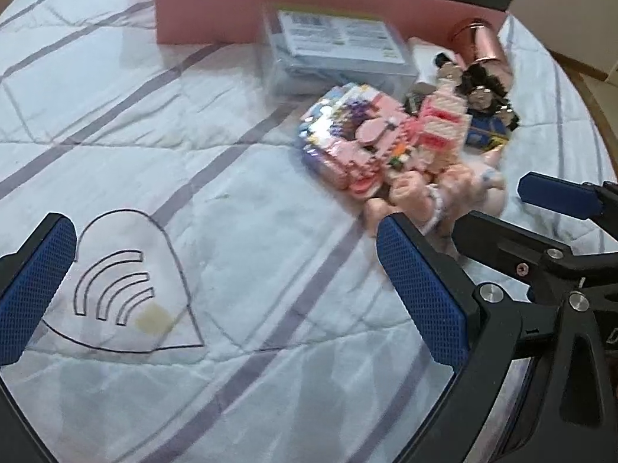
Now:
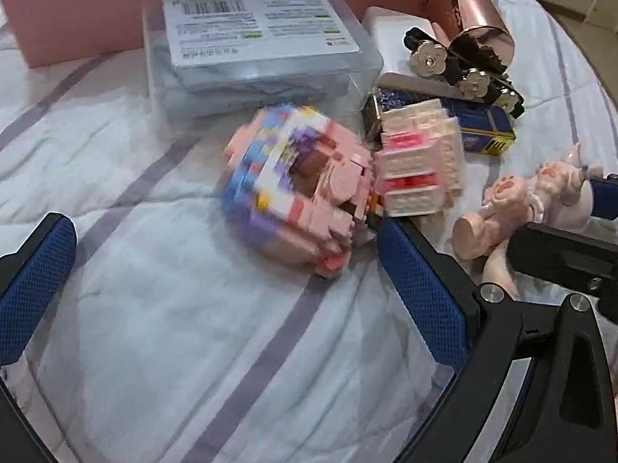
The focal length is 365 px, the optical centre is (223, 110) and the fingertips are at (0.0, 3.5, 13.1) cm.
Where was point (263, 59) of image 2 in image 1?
[344, 59]
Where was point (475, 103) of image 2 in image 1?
[480, 112]
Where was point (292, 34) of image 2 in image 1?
[362, 46]
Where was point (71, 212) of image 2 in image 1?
[200, 146]
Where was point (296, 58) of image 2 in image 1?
[364, 61]
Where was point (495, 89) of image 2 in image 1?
[497, 105]
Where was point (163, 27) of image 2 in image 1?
[280, 29]
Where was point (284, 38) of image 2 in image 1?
[357, 48]
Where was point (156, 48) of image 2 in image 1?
[276, 41]
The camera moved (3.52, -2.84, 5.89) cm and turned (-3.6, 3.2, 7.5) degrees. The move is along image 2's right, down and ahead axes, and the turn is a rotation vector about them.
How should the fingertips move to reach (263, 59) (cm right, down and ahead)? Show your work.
Same point in image 1: (344, 59)
Lens distortion: too large to triangulate
Estimated depth ≈ 12.4 cm
Right of the camera = (x - centre x) * depth / focal length = (263 - 223) * 12.4 / 365 = 1.4 cm
Down from the camera = (y - centre y) * depth / focal length = (59 - 110) * 12.4 / 365 = -1.7 cm
Offset = (right, down, depth) - fingertips = (1.4, -1.7, 12.4) - (0.0, 3.5, 13.1) = (1.4, -5.2, -0.7) cm
Would the fingertips close on that exact spot? no
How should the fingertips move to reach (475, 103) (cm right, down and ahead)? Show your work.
Same point in image 1: (480, 112)
Lens distortion: too large to triangulate
Estimated depth ≈ 14.3 cm
Right of the camera ≈ 12.0 cm
Down from the camera ≈ -0.4 cm
Offset = (right, down, depth) - fingertips = (12.0, -0.4, 14.3) - (0.0, 3.5, 13.1) = (12.0, -3.9, 1.2) cm
Would the fingertips close on that exact spot? no
